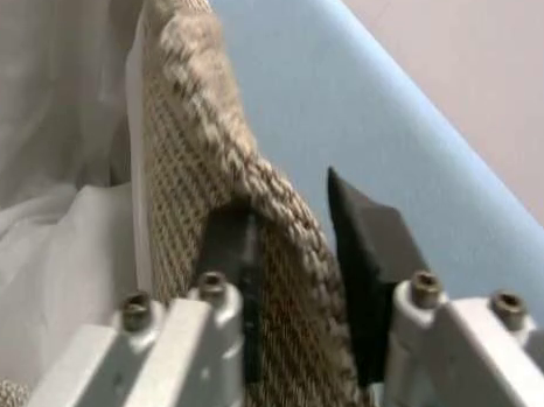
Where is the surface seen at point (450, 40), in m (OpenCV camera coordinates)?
(0.300, -0.207, 0.650)

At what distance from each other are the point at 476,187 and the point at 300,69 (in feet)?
0.969

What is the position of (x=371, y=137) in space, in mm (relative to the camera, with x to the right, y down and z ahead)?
(148, -74, 570)

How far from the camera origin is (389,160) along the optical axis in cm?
55.4

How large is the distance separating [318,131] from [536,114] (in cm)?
33.4

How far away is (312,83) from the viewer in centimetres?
61.8

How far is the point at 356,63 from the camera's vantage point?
23.75 inches

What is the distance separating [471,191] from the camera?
1.692 feet

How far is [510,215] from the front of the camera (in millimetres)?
501

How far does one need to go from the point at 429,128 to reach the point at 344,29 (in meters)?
0.183

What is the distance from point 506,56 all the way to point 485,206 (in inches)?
8.85

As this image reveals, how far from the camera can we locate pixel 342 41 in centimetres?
61.8

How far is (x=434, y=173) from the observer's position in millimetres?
532

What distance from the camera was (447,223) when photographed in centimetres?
50.9

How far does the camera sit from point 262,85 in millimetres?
653

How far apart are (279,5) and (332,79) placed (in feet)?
0.484

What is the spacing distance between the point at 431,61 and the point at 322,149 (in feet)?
0.790

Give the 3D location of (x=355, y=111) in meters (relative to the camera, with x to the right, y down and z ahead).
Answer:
(0.127, -0.106, 0.586)
